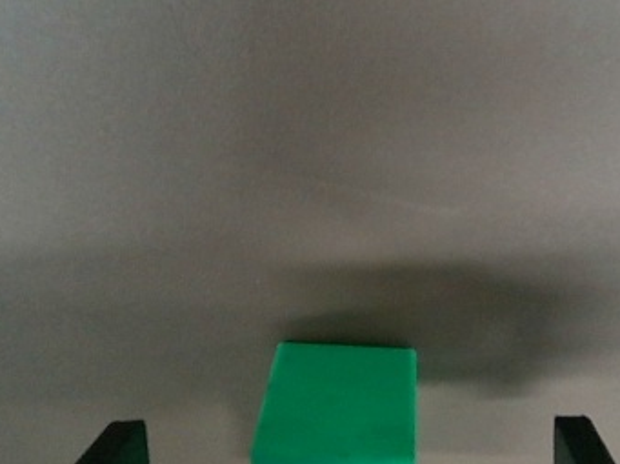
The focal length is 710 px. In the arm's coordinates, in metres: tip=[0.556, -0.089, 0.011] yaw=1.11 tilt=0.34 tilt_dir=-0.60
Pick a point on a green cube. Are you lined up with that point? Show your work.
Green cube: pixel (335, 426)
Where the gripper would land: (352, 432)
Offset right in the image ≈ -0.003 m
Offset up in the image ≈ 0.008 m
Image right, in the arm's axes = (cos(yaw), sin(yaw)) = (cos(1.11), sin(1.11)) = (0.445, 0.896)
Image up, in the arm's axes = (-sin(yaw), cos(yaw)) = (-0.896, 0.445)
Move = offset right × image right + offset up × image up = -0.003 × (0.445, 0.896) + 0.008 × (-0.896, 0.445) = (-0.009, 0.001) m
New position = tip + move = (0.556, -0.089) + (-0.009, 0.001) = (0.547, -0.088) m
Distance to move = √((-0.009)² + 0.001²) = 0.009 m
Lined up (within 0.02 m)? 0.009 < 0.02, so yes
